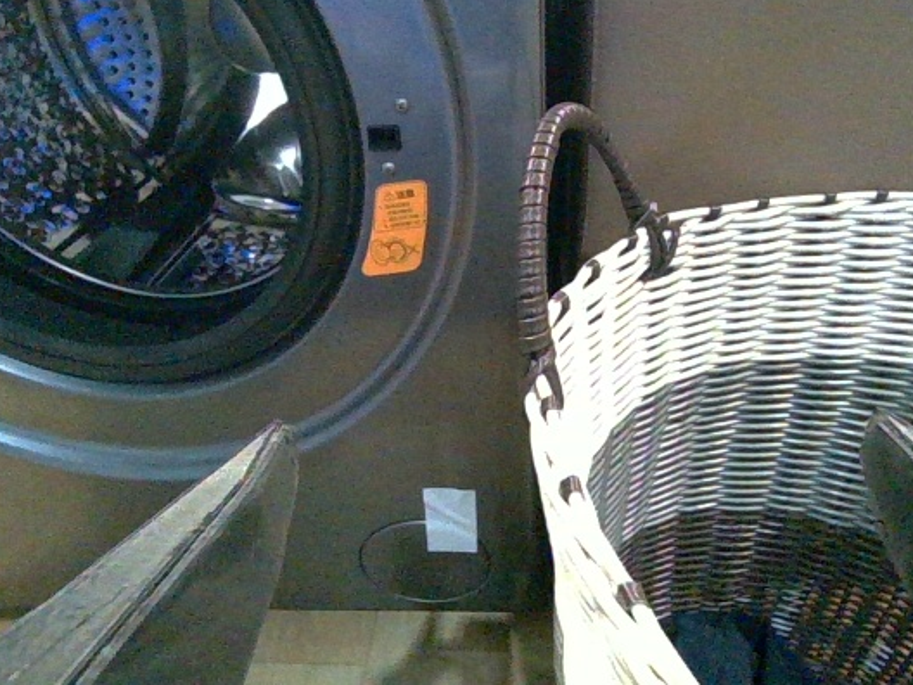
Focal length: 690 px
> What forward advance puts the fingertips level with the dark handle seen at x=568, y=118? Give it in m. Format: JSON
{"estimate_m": 0.186}
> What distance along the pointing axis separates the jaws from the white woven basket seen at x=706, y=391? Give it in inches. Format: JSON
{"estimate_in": 11.0}
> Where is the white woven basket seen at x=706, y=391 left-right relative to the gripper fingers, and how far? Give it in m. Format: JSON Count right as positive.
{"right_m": 0.123}
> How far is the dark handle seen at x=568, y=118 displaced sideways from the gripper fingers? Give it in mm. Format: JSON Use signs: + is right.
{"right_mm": 16}
